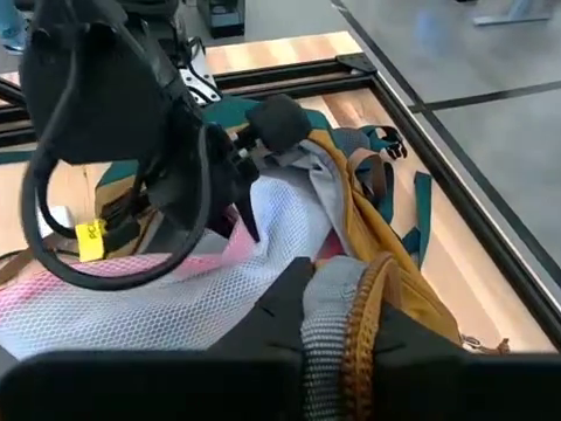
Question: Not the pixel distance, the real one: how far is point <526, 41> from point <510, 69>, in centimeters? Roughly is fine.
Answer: Around 47 cm.

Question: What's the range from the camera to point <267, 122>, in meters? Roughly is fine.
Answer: Maybe 0.30 m.

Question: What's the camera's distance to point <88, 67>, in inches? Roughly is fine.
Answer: 7 in from the camera.

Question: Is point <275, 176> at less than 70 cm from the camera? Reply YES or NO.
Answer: YES

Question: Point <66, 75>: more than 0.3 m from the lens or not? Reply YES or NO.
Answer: NO

